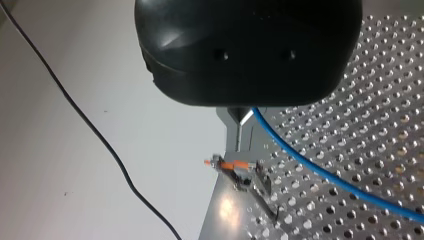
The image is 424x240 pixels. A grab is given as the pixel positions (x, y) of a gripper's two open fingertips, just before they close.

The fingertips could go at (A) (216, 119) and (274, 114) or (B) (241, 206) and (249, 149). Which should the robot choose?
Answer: B

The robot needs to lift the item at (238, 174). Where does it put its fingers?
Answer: [[240, 197], [245, 156]]

